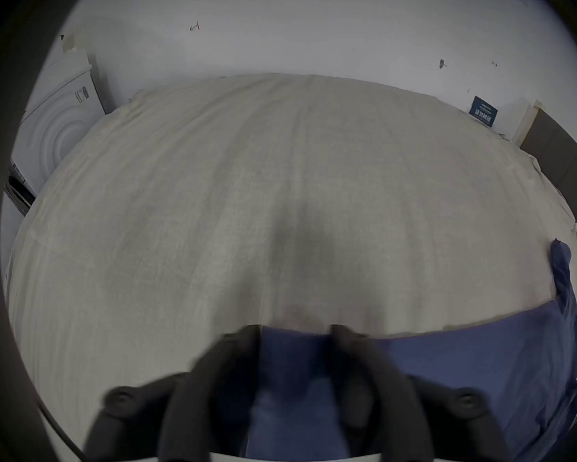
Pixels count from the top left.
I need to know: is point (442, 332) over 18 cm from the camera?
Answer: No.
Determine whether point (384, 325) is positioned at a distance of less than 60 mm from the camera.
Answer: No.
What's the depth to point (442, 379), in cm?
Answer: Approximately 8.4 cm.
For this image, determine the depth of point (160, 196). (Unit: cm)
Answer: Approximately 17.3 cm.
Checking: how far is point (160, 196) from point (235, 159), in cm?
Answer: Approximately 8.9 cm.
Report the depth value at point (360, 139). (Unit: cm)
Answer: Approximately 22.7 cm.
